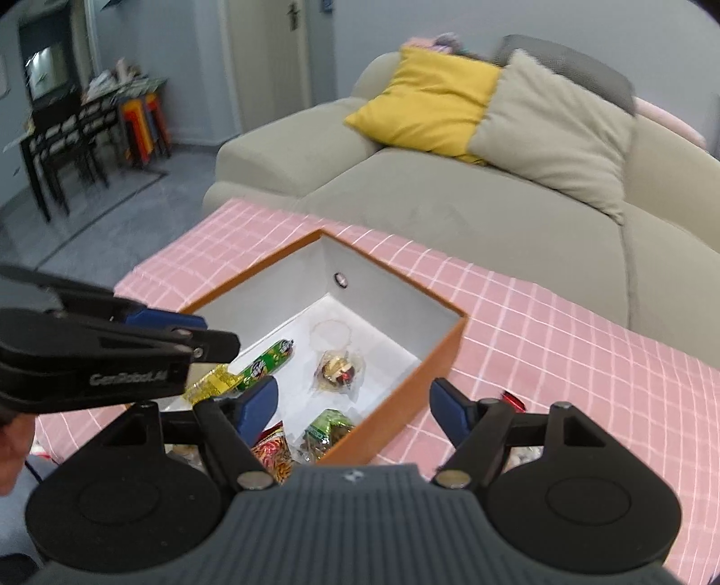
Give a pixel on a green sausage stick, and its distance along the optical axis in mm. 268,358, 383 mm
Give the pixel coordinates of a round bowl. I'd need a view that shows the round bowl, and this one doesn't.
